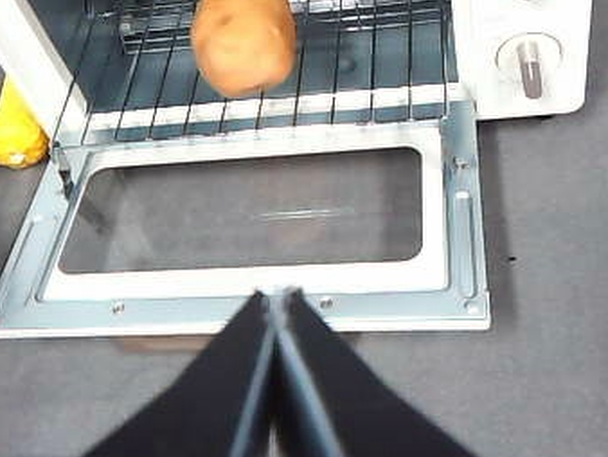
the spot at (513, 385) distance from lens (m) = 0.444
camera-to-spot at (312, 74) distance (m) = 0.539
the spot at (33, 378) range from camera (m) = 0.500
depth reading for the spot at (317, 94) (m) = 0.513
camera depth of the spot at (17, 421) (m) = 0.485
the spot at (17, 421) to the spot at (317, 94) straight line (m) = 0.267
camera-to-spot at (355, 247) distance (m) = 0.512
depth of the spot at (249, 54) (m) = 0.477
